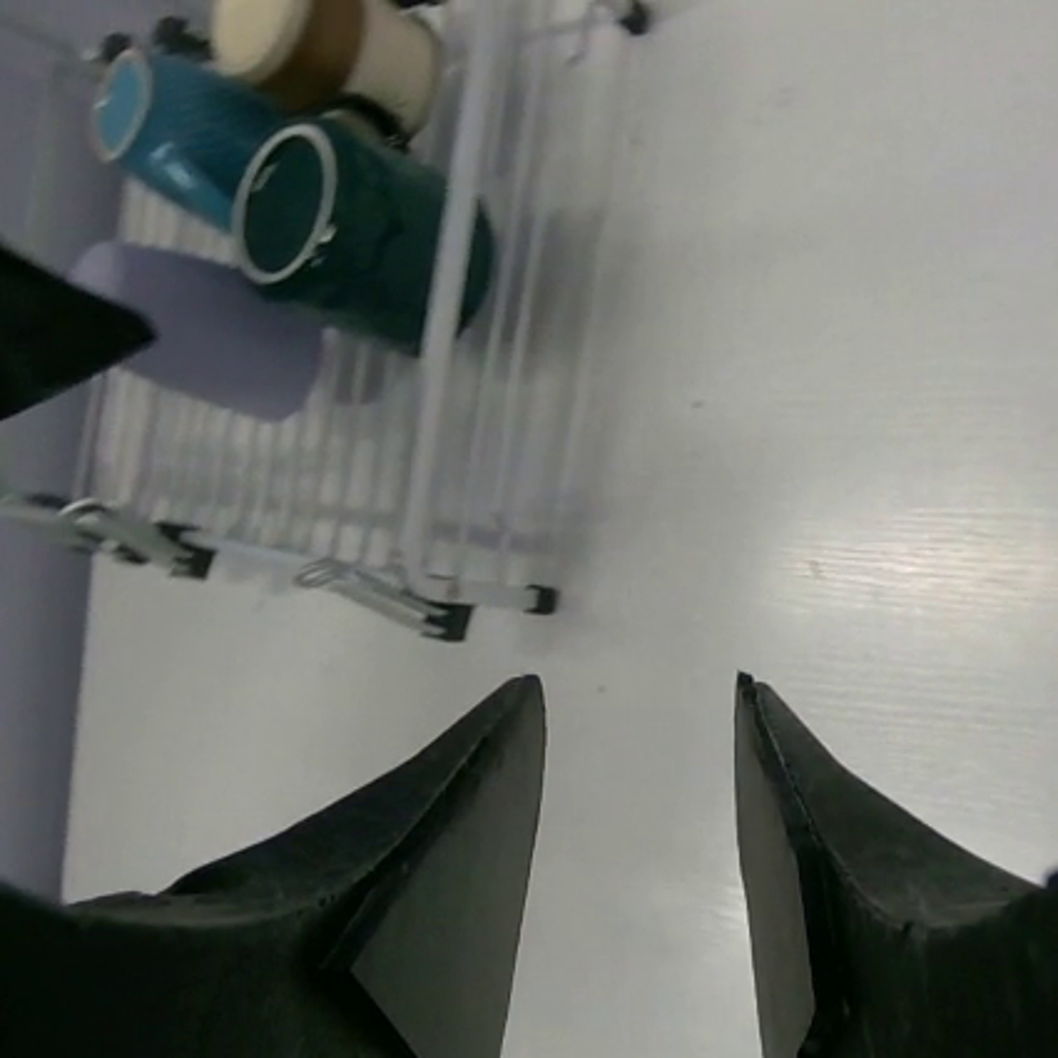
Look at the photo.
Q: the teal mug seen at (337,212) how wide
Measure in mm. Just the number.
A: 94
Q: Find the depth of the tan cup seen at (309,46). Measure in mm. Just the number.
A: 443
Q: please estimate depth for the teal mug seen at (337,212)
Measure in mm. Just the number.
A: 397
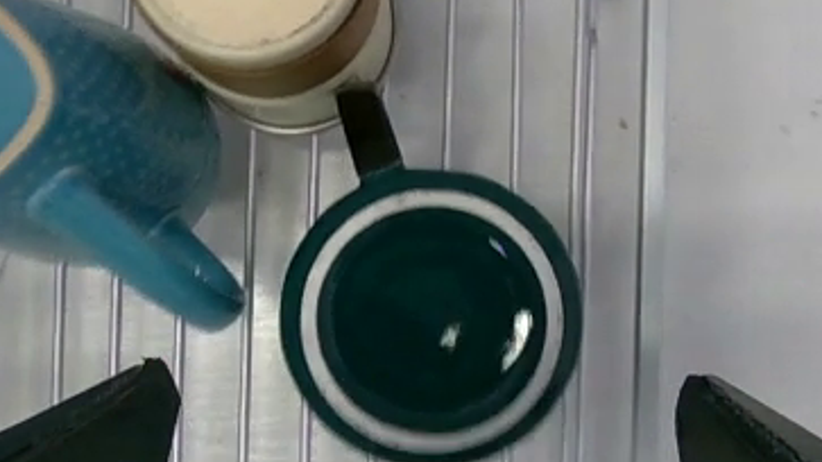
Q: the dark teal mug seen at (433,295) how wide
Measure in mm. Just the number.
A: 78
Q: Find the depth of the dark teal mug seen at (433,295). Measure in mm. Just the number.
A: 237
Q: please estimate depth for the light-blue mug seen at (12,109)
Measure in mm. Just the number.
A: 214
